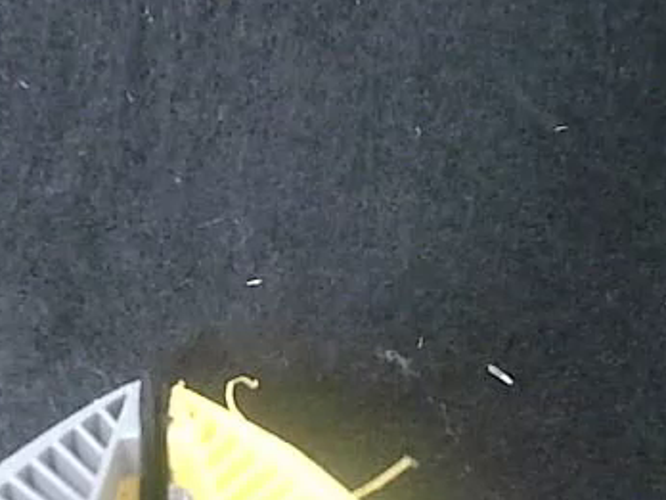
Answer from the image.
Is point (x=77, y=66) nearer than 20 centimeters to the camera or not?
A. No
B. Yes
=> B
